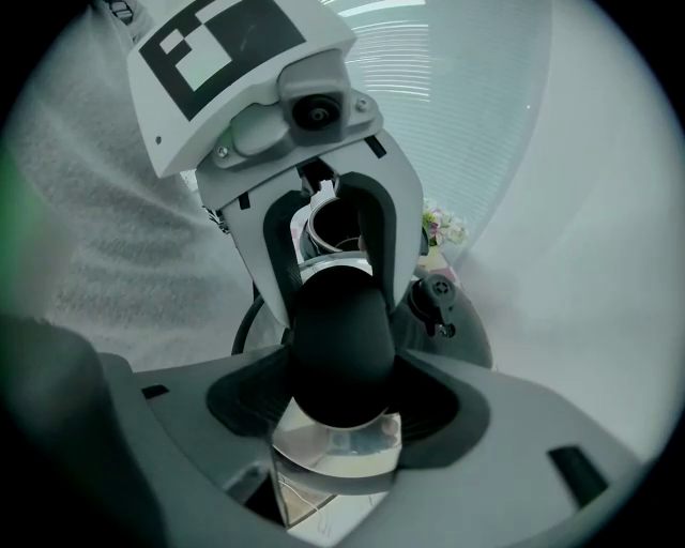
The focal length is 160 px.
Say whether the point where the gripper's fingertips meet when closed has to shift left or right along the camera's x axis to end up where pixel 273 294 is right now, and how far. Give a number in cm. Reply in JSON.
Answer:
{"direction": "left", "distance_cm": 3.5}

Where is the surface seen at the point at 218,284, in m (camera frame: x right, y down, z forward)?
(-0.408, 0.041, 0.454)

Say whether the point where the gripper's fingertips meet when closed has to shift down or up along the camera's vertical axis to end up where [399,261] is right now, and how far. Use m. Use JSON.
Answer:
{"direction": "up", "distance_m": 0.059}

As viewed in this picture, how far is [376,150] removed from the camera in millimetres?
69

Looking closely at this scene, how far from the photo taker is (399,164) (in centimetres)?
7.1

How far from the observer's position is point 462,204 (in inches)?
20.65

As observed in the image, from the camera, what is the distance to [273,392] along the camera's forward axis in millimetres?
76

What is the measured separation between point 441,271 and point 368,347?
503 millimetres

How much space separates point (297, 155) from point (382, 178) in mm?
43

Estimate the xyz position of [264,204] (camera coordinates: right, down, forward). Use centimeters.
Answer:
(-4.0, -3.4, 7.4)

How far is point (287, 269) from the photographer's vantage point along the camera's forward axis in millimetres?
93

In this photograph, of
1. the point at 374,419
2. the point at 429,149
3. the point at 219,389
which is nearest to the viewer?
the point at 219,389

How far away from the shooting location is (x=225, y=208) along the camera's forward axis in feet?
0.235

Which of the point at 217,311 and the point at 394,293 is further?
the point at 217,311

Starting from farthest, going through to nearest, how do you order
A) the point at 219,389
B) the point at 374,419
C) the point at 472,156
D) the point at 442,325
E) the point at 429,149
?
the point at 429,149 → the point at 472,156 → the point at 442,325 → the point at 374,419 → the point at 219,389

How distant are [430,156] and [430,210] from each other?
283 mm

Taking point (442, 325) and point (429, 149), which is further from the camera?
point (429, 149)

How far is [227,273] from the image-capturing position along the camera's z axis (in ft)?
1.563

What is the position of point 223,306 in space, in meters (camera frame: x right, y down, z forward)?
(-0.381, 0.111, 0.438)

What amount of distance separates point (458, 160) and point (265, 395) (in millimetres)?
741

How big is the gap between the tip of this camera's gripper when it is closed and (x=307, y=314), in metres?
0.030

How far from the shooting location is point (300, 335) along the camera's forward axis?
0.099 metres

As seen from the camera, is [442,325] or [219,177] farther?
[442,325]

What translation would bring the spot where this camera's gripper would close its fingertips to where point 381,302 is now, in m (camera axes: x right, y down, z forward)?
(0.033, -0.032, 0.001)

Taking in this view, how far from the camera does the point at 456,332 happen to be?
0.107m

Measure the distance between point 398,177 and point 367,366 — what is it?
10.4cm

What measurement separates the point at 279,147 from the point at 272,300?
3.23 inches
